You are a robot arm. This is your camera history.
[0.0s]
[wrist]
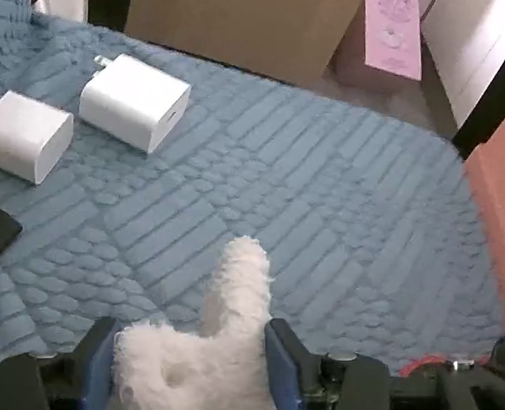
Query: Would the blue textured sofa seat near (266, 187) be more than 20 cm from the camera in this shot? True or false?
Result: true
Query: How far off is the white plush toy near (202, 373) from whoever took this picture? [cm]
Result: roughly 14 cm
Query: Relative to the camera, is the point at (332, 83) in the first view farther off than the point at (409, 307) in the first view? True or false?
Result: true
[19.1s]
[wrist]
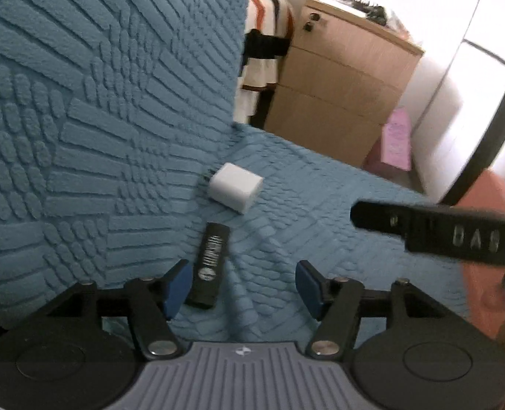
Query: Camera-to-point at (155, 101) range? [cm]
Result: roughly 18 cm
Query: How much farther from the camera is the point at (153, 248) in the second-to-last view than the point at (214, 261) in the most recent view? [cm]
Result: 5 cm
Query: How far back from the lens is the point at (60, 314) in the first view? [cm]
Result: roughly 24 cm
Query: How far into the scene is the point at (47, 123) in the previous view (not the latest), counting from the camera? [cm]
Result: roughly 28 cm
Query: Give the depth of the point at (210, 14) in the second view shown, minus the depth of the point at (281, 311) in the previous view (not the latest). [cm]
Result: -8 cm
